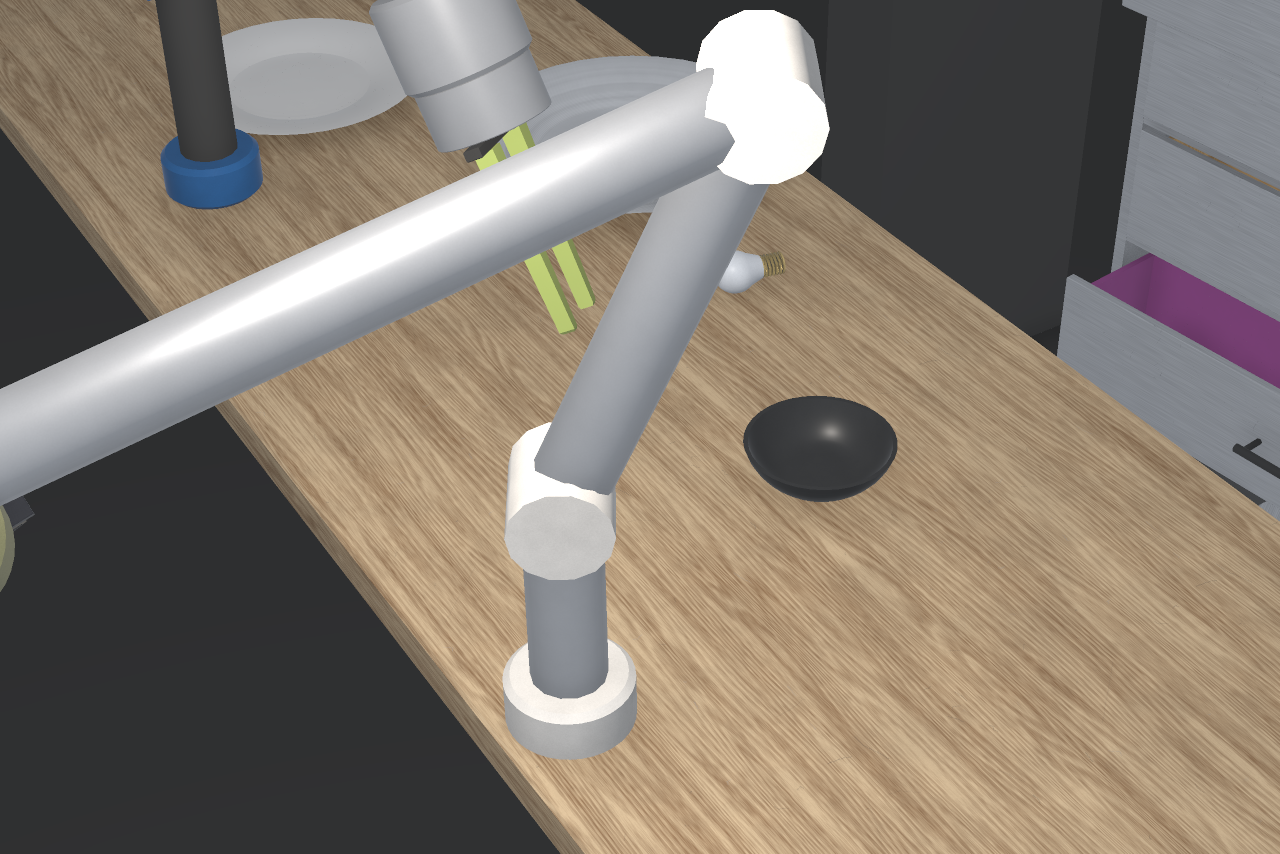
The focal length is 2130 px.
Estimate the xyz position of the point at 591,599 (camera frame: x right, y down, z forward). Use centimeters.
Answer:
(-2.5, 9.1, 111.6)

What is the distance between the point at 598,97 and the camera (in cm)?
174.6

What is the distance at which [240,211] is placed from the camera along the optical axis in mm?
1627

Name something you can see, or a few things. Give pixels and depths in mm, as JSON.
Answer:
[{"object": "bulb", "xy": [750, 270], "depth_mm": 1511}, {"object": "bowl", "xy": [820, 447], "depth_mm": 1376}]

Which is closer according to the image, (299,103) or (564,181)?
(564,181)

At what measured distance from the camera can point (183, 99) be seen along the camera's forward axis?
1588 millimetres

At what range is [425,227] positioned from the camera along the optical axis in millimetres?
899

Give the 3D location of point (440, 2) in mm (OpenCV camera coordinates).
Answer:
(-103, -219, 1097)

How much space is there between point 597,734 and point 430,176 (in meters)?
0.64

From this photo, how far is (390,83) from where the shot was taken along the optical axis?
69.48 inches

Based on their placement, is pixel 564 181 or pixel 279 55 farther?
pixel 279 55

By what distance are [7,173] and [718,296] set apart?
227.7cm

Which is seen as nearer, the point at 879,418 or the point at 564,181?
the point at 564,181

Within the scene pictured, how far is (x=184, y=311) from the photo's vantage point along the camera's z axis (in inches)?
34.79

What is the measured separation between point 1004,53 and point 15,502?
76.27 inches

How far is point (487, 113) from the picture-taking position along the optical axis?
3.675 ft

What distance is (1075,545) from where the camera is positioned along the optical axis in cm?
130.2

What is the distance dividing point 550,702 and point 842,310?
1.534 feet
